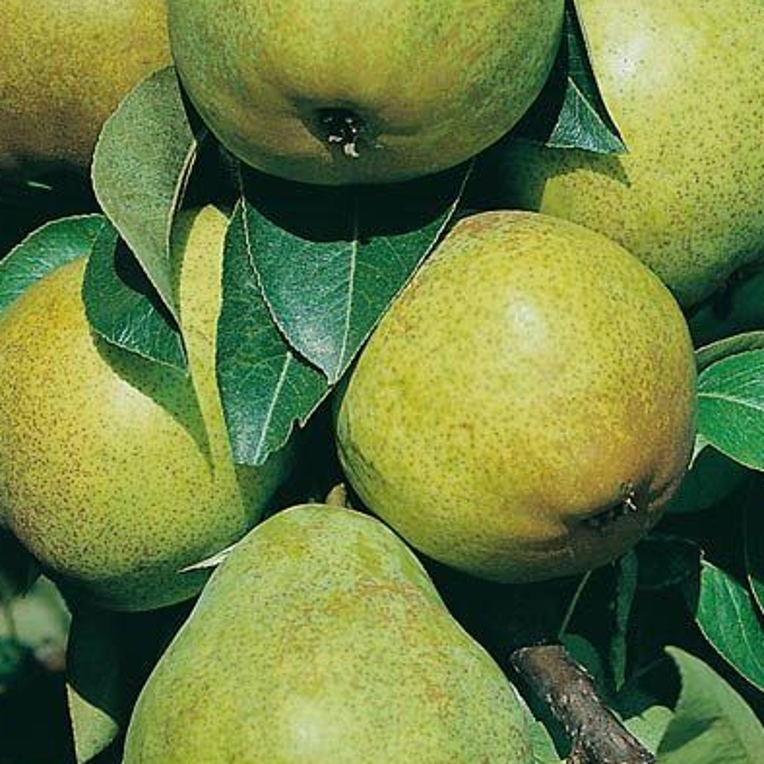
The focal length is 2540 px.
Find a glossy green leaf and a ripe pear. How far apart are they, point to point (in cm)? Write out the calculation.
Glossy green leaf: at (258, 361), depth ≈ 48.8 cm
Ripe pear: at (330, 763), depth ≈ 44.3 cm
Difference across the image ≈ 7.1 cm
Depth difference = 48.8 - 44.3 = 4.5 cm
Distance = sqrt(difference across the image^2 + depth difference^2) = sqrt(7.1^2 + 4.5^2) = 8.4 cm
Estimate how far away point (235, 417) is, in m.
0.482
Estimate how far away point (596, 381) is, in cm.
46.9
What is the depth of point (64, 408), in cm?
48.9
